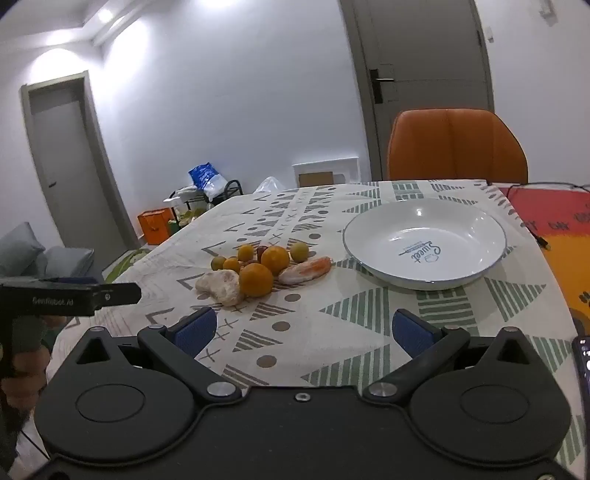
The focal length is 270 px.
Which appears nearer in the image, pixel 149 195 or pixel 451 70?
pixel 451 70

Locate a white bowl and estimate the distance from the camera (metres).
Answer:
(476,225), 0.318 metres

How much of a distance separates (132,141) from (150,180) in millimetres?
450

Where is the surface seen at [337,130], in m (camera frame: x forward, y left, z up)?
(1.700, -0.228, 0.746)

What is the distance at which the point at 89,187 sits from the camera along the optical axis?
2091 mm

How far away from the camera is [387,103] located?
1515mm

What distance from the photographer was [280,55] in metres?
1.530

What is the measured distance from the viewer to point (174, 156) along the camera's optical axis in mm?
2146

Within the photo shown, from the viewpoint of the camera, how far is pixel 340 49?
4.652ft

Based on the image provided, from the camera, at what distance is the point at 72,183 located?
189.2 cm

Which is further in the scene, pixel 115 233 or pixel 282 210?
pixel 115 233

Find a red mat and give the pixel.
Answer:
(553,214)

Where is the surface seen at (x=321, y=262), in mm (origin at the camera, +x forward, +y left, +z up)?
(336, -22, -22)

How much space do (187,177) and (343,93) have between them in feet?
4.836

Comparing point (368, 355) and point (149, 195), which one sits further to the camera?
point (149, 195)

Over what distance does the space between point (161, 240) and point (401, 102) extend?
7.859ft

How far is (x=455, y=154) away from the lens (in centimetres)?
75.2

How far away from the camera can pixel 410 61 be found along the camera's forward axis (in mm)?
1328

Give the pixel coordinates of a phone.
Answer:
[583, 362]

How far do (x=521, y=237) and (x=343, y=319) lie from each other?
0.886 feet
